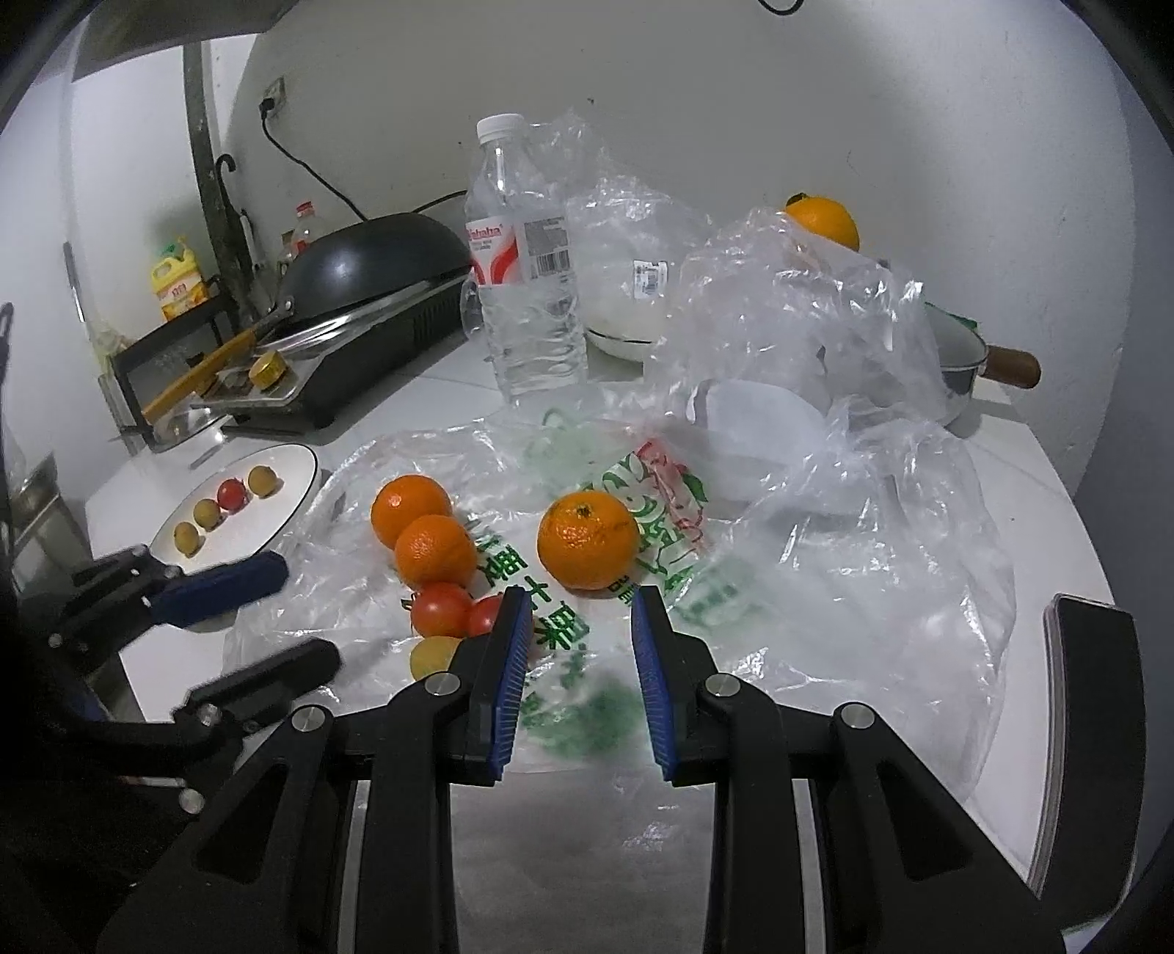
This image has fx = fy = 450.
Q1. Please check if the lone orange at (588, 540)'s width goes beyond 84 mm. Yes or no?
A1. No.

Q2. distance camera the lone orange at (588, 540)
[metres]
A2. I'd estimate 0.184 m.

